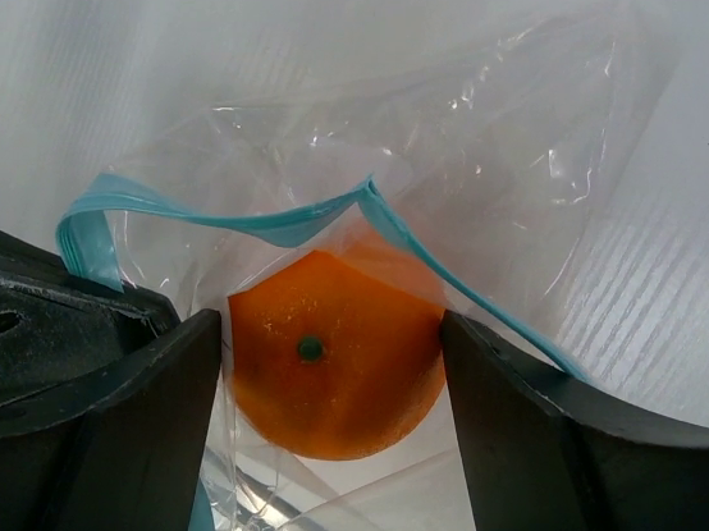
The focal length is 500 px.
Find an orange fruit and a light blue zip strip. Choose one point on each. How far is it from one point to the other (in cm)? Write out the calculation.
Orange fruit: at (339, 365), depth ≈ 13.6 cm
Light blue zip strip: at (83, 234), depth ≈ 12.4 cm
Difference in the image plane ≈ 7.3 cm
Depth difference = 13.6 − 12.4 = 1.2 cm
Straight-line distance = √(difference in the image plane² + depth difference²) = √(7.3² + 1.2²) = 7.4 cm
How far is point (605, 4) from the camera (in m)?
0.16
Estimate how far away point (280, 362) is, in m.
0.14
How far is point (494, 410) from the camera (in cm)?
10.0
